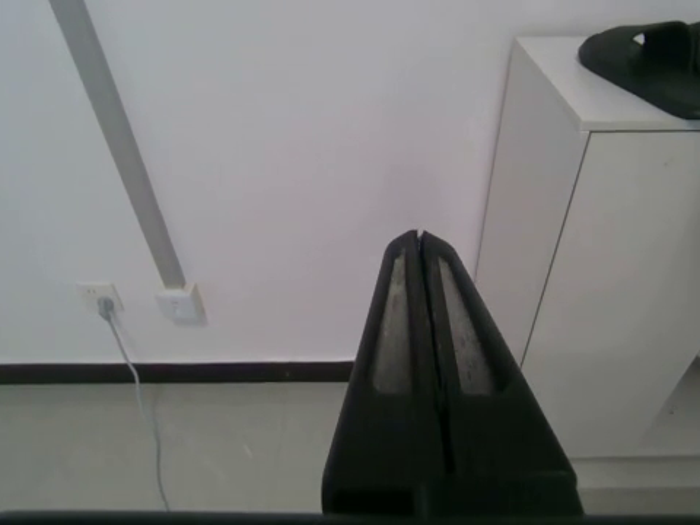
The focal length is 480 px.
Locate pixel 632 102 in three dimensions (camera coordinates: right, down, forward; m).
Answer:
(0.219, -0.124, 0.354)

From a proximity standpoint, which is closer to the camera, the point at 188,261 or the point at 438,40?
the point at 438,40

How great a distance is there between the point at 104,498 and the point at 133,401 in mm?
162

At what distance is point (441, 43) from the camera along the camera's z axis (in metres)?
0.523

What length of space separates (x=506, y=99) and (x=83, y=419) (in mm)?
864

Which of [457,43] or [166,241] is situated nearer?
[457,43]

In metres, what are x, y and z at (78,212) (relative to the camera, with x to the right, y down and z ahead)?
(-0.371, -0.069, 0.667)

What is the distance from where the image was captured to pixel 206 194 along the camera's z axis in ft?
2.116

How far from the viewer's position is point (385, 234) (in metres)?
0.681

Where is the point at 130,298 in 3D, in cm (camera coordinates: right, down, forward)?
(-34.7, 5.7, 76.8)

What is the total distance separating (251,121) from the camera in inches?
22.83

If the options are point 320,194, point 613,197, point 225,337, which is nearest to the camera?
point 613,197

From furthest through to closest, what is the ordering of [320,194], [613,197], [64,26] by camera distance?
[320,194] > [64,26] > [613,197]

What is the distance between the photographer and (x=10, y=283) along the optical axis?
0.753 metres

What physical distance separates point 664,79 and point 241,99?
0.430 m

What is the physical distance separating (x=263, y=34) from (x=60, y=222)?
1.298 ft

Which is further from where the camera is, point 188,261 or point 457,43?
point 188,261

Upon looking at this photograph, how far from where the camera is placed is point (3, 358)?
868 millimetres

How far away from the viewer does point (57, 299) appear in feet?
2.538

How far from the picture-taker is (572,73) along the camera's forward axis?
40.8 centimetres

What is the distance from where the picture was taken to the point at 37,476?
2.628 feet

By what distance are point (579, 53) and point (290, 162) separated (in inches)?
13.79

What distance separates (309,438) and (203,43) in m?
0.621
